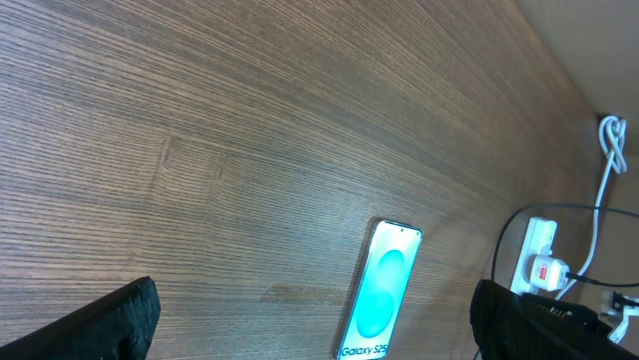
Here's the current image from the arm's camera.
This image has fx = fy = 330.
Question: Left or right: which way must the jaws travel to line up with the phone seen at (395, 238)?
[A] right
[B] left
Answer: [A]

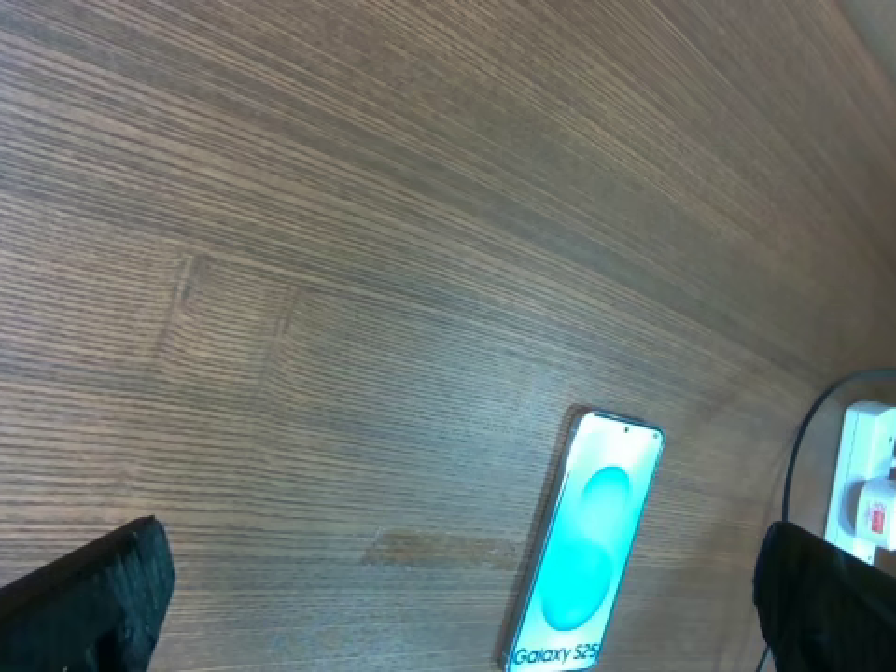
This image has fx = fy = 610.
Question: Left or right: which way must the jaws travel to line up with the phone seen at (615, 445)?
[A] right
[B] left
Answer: [A]

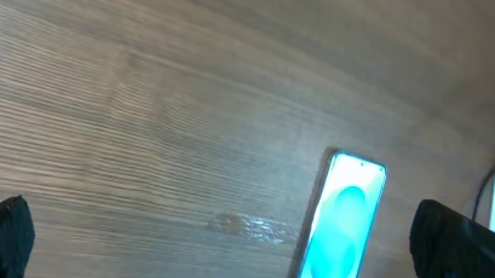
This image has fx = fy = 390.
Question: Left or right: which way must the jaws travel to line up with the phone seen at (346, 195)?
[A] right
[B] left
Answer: [A]

